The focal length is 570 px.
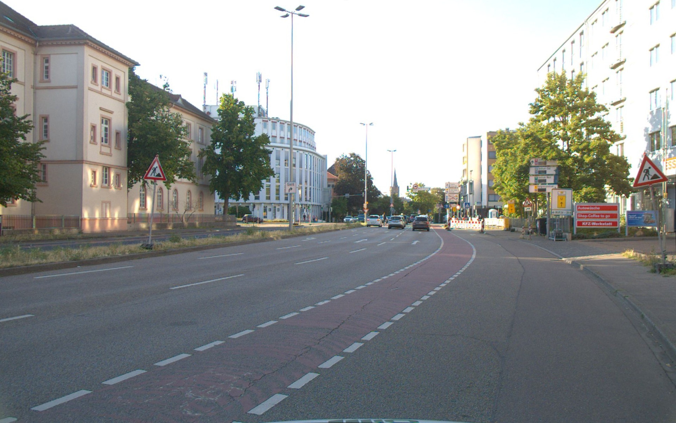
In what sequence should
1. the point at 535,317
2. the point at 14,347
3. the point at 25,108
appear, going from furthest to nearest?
1. the point at 25,108
2. the point at 535,317
3. the point at 14,347

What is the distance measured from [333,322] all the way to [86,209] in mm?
36363

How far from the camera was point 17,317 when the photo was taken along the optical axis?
7759 millimetres

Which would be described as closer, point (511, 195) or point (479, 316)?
point (479, 316)

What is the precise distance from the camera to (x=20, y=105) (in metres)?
38.7

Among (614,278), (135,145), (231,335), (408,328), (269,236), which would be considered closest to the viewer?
(231,335)

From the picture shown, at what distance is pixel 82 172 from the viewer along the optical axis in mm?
39317

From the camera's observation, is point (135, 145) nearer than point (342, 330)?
No

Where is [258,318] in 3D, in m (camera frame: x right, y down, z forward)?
(-1.22, 1.51, 8.16)

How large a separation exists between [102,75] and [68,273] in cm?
3245

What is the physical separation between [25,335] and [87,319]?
1.11 metres

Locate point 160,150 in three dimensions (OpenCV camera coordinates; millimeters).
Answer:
(-14616, -4338, 45236)

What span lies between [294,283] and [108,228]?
3448 cm

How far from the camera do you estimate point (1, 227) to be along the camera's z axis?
32570 millimetres

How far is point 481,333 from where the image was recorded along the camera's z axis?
7.54 metres

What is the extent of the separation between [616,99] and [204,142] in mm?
46715

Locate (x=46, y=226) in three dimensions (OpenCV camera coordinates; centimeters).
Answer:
(-2070, 120, 3964)

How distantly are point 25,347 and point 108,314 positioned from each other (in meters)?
1.96

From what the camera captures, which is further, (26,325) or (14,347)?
(26,325)

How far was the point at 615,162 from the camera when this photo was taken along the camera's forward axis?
35707 mm

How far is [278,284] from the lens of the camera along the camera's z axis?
39.1 ft

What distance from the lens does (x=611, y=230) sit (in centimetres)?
3439

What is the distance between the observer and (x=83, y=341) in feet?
21.5
